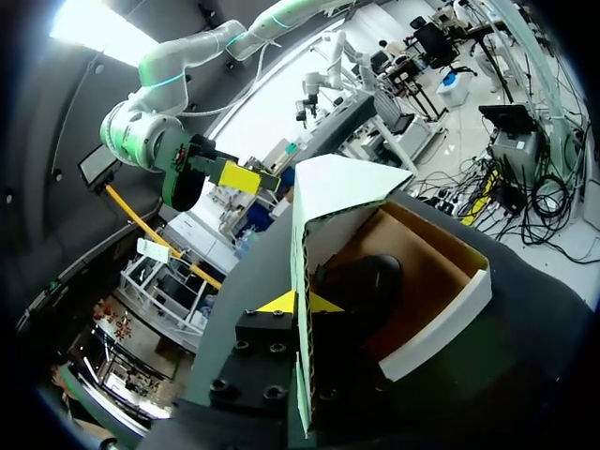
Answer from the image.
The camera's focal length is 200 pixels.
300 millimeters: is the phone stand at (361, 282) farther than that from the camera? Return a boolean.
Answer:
false
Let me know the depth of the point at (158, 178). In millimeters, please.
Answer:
around 4321 millimeters
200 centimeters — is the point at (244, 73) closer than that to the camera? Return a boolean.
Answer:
false
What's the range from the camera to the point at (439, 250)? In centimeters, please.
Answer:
around 14.0 centimeters
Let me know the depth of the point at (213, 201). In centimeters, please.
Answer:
around 493.2 centimeters
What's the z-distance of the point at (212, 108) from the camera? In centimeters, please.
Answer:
around 385.4 centimeters
